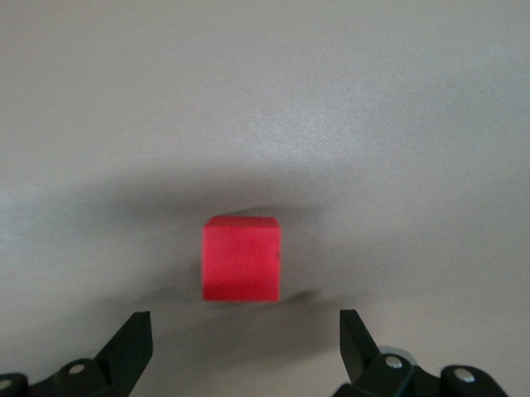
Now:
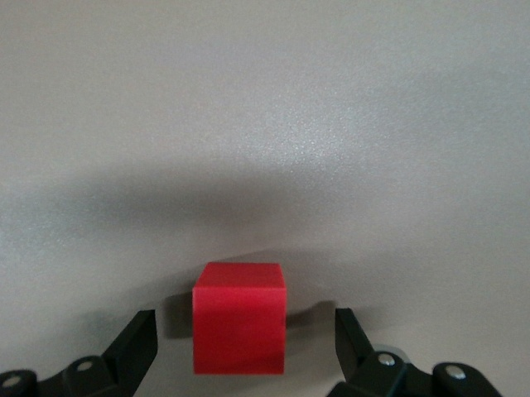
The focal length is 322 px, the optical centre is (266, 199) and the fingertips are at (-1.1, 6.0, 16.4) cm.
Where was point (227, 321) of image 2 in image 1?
[231, 254]
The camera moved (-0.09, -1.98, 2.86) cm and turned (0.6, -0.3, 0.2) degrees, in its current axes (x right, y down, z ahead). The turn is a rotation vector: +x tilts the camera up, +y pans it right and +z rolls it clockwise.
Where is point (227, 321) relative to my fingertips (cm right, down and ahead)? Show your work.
In image 1: (231, 254)
Lens distortion: small
Corrected for the turn = (231, 254) rotated by (-0.6, 0.3, -0.2) degrees = (233, 258)
Disparity in y = 258 − 321 = -63 px
Pixels from centre = 258 − 199 = 59 px
Depth = (focal length × move down − pixels from centre × move ahead) ÷ disparity = (322 × (-1.98) − 59 × 2.86) ÷ (-63) = (-637.56 − 168.74) ÷ (-63) = -806.3 ÷ (-63) = 12.8 cm
Right of the camera = (x − centre x) × depth ÷ focal length = (227 − 266) × 12.8 ÷ 322 = -1.6 cm
Down from the camera = (y − centre y) × depth ÷ focal length = (321 − 199) × 12.8 ÷ 322 = 4.8 cm
Offset = (right, down, depth) − fingertips = (-1.6, 4.8, 12.8) − (-1.1, 6.0, 16.4) = (-0.5, -1.2, -3.6) cm
Would the fingertips close on that exact spot? maybe
